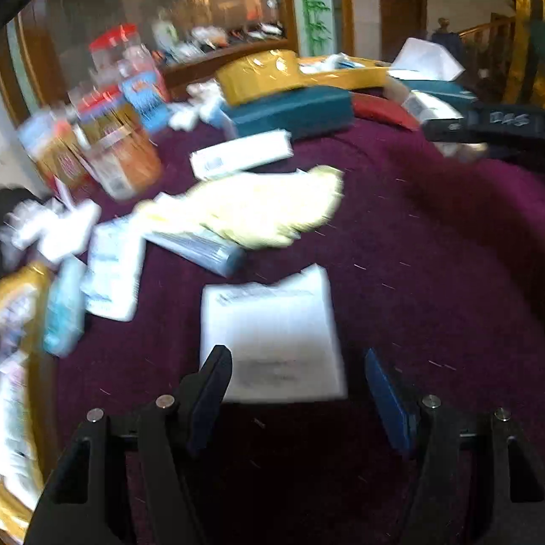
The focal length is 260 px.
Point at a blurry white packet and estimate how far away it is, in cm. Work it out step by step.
Location: (271, 338)
Edge pixels: (199, 354), (336, 330)
Size in the image = sqrt((336 - 199)^2 + (354 - 330)^2) = 139 px
Physical size: about 8.0 cm
Distance from the camera = focal length * physical size / size in the image = 260 * 8.0 / 139 = 15.0 cm
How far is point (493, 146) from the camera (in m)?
0.147
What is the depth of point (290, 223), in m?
0.165
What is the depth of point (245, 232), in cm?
14.8
